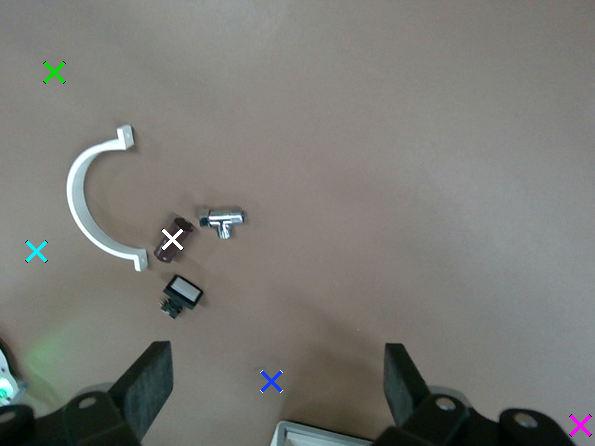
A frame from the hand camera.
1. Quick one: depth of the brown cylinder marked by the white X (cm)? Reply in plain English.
Around 48.9cm.
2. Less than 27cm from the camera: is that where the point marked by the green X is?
No.
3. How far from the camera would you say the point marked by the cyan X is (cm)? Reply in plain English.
Approximately 53.4cm.
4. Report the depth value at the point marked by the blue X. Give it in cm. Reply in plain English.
It's roughly 59.4cm from the lens.
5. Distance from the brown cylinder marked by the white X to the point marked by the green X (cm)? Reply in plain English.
25.3cm or so.
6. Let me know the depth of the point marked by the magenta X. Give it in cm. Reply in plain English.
The depth is 59.2cm.
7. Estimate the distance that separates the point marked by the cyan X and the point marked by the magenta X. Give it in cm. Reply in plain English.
roughly 90.6cm
